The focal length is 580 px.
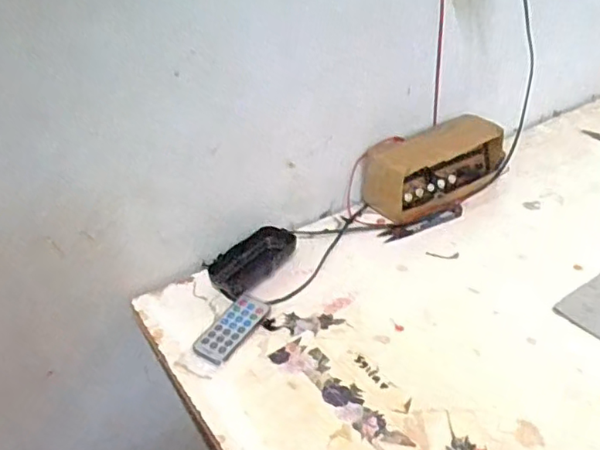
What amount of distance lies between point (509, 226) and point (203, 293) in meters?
0.364

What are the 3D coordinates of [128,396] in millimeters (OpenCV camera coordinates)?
(-204, 204, 700)

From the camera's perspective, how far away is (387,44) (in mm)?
679

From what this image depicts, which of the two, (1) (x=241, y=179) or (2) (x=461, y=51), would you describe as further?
(2) (x=461, y=51)

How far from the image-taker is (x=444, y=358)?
0.538 meters

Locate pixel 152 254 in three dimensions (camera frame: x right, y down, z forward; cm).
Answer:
(-15.7, 3.2, 62.6)

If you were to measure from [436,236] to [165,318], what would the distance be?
319 mm

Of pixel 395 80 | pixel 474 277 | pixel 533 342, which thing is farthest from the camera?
pixel 395 80

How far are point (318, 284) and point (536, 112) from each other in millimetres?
483

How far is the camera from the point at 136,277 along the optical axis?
2.063ft

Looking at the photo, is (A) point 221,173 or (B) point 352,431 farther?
(A) point 221,173

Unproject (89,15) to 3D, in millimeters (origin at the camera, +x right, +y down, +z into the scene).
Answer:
(-165, -165, 462)

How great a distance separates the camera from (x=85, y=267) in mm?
595

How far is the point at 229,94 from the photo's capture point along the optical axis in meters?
0.594

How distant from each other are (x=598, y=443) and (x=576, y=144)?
0.501 metres

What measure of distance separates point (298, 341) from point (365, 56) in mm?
332

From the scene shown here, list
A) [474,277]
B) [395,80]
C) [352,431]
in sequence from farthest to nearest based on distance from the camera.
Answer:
[395,80] > [474,277] > [352,431]

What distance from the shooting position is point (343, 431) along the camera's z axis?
0.485 meters

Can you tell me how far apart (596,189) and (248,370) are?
51.1 cm

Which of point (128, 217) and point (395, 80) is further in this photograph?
point (395, 80)

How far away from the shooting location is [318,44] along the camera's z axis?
632mm

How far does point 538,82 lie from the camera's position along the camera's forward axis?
2.805 feet

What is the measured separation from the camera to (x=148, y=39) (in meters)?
0.510
